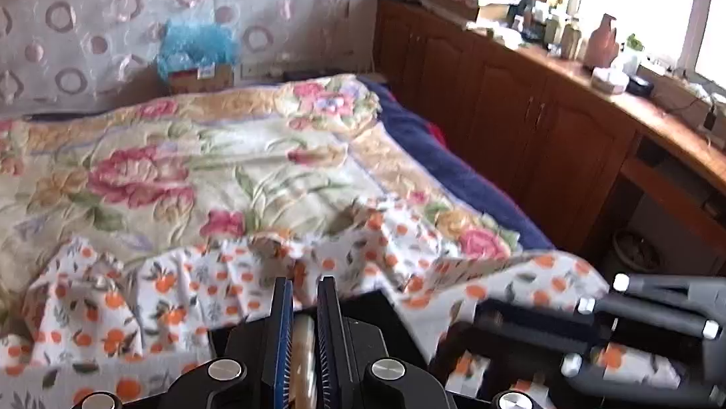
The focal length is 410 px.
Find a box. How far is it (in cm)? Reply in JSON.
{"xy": [212, 78], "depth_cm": 173.2}
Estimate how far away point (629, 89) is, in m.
1.11
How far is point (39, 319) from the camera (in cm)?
51.5
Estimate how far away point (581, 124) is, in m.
1.13
